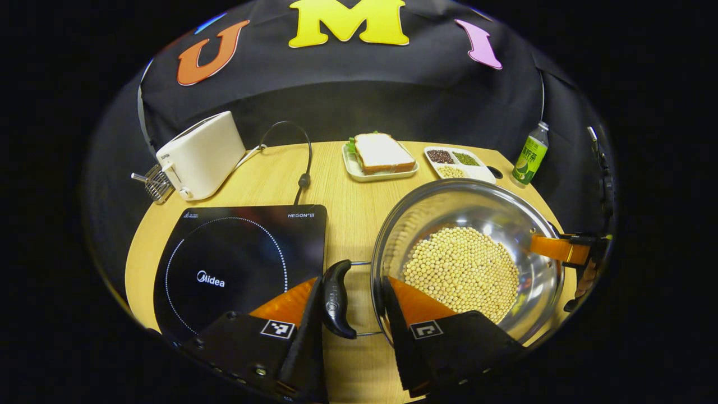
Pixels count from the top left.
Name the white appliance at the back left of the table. A toaster
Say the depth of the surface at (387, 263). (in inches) 6.5 inches
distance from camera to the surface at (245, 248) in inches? 6.4 inches
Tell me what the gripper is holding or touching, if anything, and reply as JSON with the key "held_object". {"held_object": "black handle of the metal pot"}
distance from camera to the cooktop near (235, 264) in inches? 5.8 inches
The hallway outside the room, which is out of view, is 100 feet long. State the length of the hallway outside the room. The hallway outside the room is 100 feet long.
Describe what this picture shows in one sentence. A gripper reaches over a wooden table set with a black induction cooktop, a metal pot of pale yellow beans, a white toaster, a sandwich, a divided dish and a green-labelled bottle, with colourful letters on a black curtain behind.
